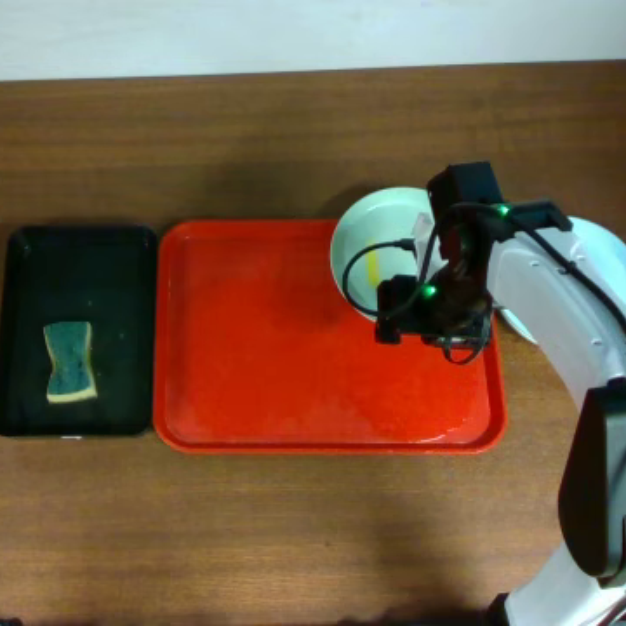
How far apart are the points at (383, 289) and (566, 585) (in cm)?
34.2
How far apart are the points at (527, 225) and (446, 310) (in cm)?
15.3
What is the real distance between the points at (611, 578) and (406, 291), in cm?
36.7
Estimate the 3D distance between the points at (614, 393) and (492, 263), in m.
0.183
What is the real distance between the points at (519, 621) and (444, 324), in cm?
27.5
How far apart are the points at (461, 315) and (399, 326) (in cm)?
6.4
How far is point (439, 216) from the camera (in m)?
0.748
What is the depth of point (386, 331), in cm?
81.5
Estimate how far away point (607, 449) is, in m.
0.458
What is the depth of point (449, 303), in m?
0.749
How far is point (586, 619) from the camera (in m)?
0.584
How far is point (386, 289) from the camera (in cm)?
82.6
